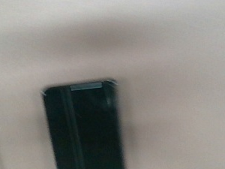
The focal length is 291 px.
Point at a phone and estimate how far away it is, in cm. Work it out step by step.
Pixel: (88, 148)
Edge pixels: (54, 155), (121, 148)
Apparent size = sqrt((121 - 54)^2 + (155 - 148)^2) = 67 px
Physical size: about 6.9 cm
Distance = focal length * physical size / apparent size = 291 * 6.9 / 67 = 30.0 cm
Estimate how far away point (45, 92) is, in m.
0.28
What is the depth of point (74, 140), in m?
0.29
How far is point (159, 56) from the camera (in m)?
0.28
